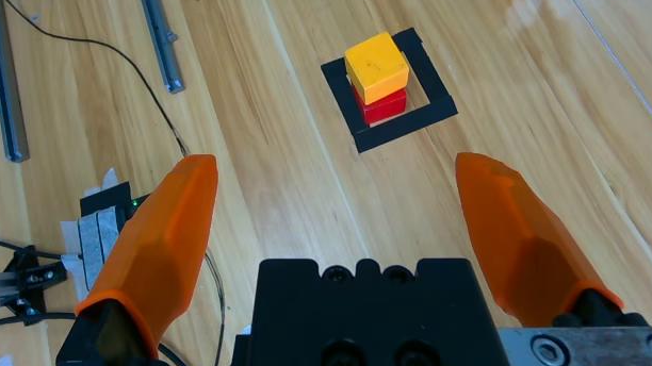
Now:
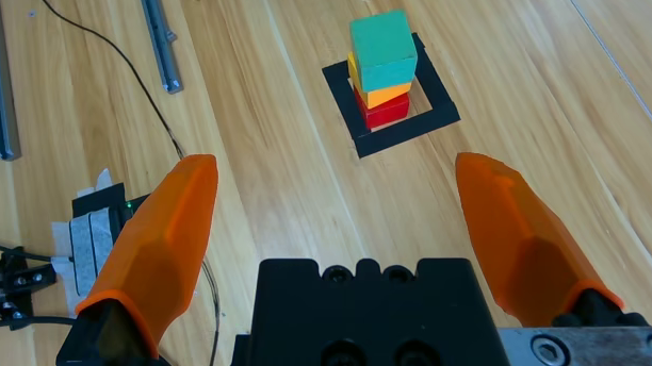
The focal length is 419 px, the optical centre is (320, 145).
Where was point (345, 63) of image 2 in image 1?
[343, 60]
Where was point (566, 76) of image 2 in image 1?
[562, 67]
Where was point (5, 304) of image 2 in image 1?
[19, 301]
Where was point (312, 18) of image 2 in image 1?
[310, 15]
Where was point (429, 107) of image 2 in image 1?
[427, 102]
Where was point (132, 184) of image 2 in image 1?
[137, 183]
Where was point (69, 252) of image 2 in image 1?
[78, 250]
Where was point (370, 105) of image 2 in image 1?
[367, 101]
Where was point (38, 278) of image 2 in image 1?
[50, 275]
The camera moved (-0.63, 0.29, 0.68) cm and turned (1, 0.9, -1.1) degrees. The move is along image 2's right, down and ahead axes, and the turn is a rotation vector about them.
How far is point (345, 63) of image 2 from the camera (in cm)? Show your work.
Match in image 1: (343, 60)
Lens distortion: small
Corrected for the turn = (343, 60) rotated by (-1, -0.9, 1.1) degrees = (338, 68)
Disparity in x = 338 - 345 = -7 px, too small to triangulate
Depth ≈ 42.4 cm
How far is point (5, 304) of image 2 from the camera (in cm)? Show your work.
Match in image 1: (19, 301)
Lens distortion: small
Corrected for the turn = (19, 301) rotated by (-1, -0.9, 1.1) degrees = (4, 305)
Disparity in x = 4 - 5 = -1 px, too small to triangulate
Depth ≈ 37.6 cm
